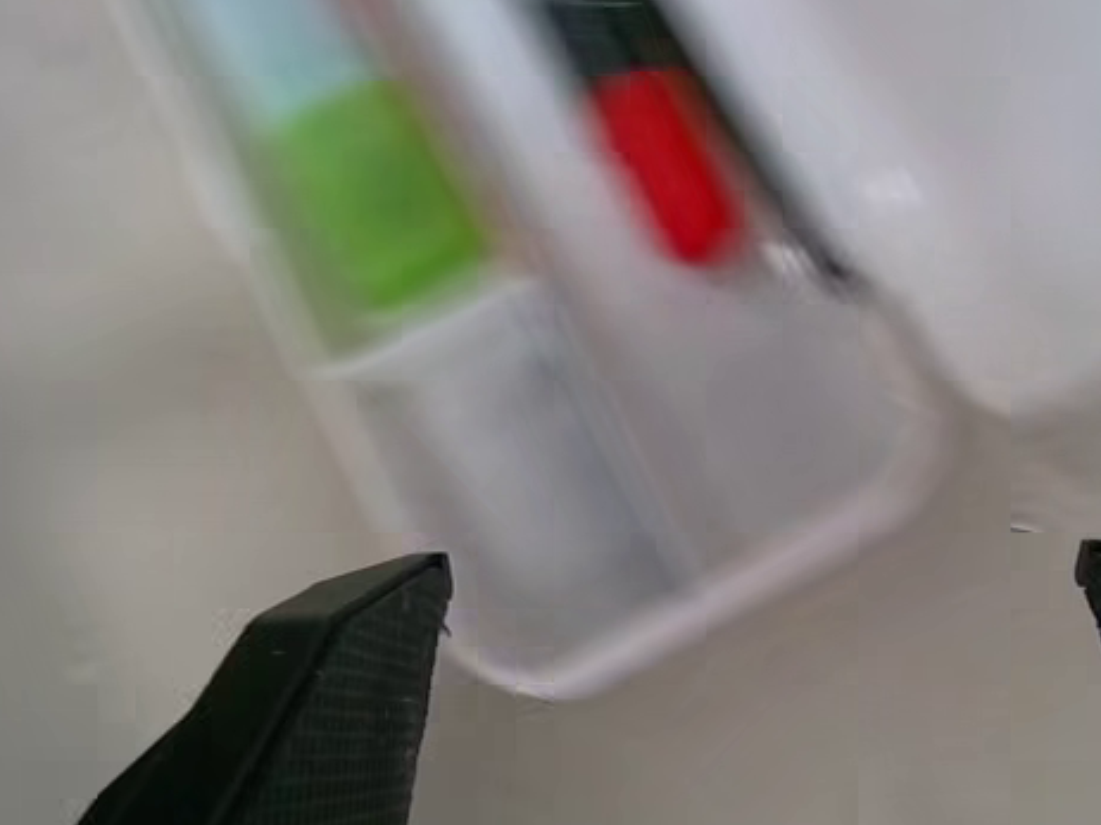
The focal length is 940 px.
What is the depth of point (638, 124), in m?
0.17
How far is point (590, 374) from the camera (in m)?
0.17
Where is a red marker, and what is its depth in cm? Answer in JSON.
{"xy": [593, 1], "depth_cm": 17.3}
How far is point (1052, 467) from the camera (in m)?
0.15
